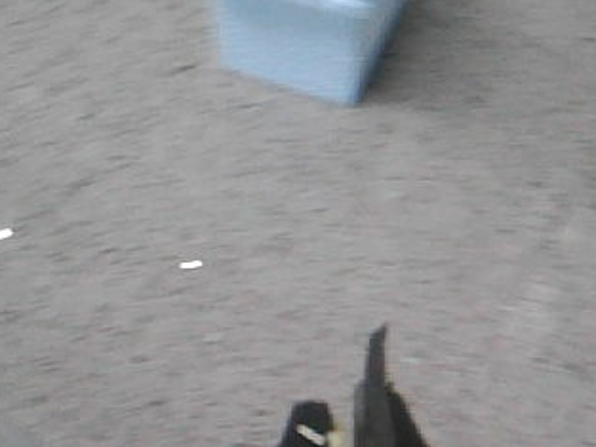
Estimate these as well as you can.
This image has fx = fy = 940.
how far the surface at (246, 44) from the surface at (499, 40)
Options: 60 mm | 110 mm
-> 110 mm
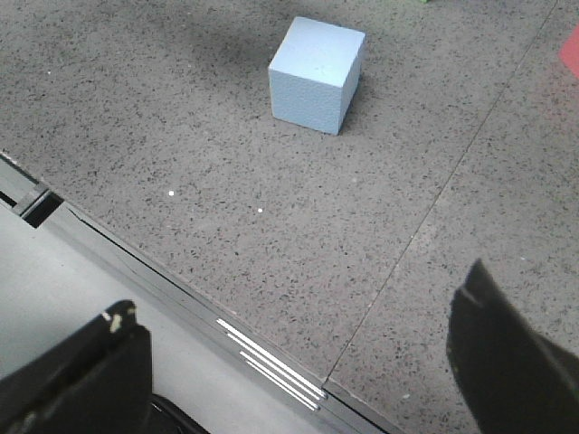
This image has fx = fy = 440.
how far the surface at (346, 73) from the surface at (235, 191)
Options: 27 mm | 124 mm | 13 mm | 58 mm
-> 124 mm
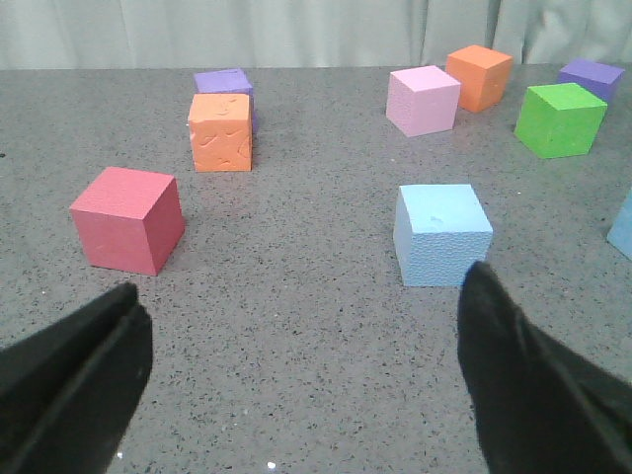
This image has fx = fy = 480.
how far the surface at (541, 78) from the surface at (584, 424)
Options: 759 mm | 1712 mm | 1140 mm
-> 759 mm
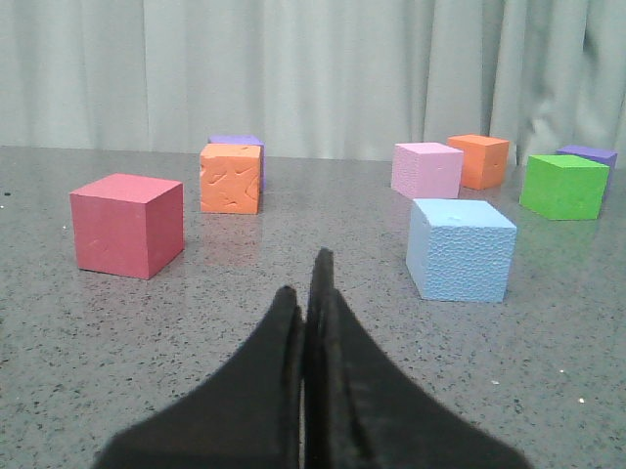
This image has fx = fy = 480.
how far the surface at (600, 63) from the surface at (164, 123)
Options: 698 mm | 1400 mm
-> 698 mm
